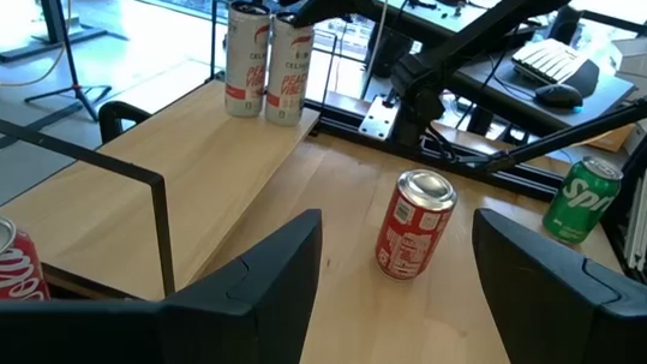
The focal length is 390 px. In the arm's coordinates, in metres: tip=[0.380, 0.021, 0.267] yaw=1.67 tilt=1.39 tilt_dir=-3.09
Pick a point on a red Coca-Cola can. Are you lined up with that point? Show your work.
Red Coca-Cola can: at (9, 278)
Where the gripper would land if lowered straight down: below the image
Offset right in the image ≈ -0.200 m
Offset up in the image ≈ 0.086 m
Image right, in the arm's axes = (cos(yaw), sin(yaw)) = (cos(1.67), sin(1.67)) = (-0.099, 0.995)
Image up, in the arm's axes = (-sin(yaw), cos(yaw)) = (-0.995, -0.099)
Move = offset right × image right + offset up × image up = -0.200 × (-0.099, 0.995) + 0.086 × (-0.995, -0.099) = (-0.066, -0.208) m
New position = tip + move = (0.380, 0.021) + (-0.066, -0.208) = (0.314, -0.187) m
Length of the move = √((-0.066)² + (-0.208)²) = 0.218 m
Lined up (within 0.02 m)? 0.218 ≥ 0.02, so no
